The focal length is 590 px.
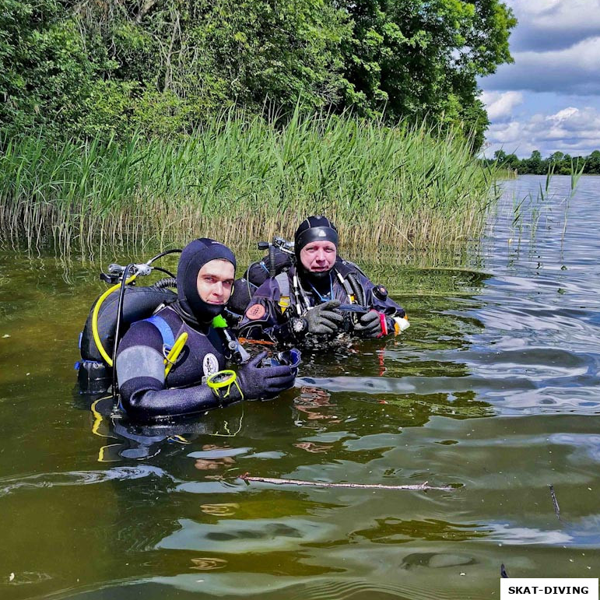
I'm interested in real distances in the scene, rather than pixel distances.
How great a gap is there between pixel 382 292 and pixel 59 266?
4421 mm

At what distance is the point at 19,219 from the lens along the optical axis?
9614 mm

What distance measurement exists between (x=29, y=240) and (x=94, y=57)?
8100 millimetres

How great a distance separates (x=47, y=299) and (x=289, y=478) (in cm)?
407

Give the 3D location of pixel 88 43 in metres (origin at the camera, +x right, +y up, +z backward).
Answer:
(-5.24, 6.36, -14.50)

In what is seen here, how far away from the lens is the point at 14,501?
224 cm

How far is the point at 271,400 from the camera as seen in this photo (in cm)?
344

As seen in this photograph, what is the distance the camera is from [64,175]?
826cm

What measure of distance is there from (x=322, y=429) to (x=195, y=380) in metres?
0.73

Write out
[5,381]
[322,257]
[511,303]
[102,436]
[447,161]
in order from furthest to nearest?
[447,161], [511,303], [322,257], [5,381], [102,436]

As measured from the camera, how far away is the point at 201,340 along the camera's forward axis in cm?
316

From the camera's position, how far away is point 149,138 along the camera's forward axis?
49.1ft

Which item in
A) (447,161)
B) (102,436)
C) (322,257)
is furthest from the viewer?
(447,161)

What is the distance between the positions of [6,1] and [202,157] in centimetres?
506

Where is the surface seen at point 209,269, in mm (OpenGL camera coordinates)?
(-467, 157, -3026)

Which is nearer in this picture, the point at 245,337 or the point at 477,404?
the point at 477,404

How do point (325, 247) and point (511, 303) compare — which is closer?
point (325, 247)

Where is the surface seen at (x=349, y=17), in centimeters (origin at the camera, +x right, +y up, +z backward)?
(185, 1052, -2184)

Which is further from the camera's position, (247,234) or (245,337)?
(247,234)

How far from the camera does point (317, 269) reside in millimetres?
4564

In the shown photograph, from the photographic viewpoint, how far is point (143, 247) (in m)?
8.47

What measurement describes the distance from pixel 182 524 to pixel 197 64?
16.1 metres

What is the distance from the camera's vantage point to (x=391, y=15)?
77.4ft
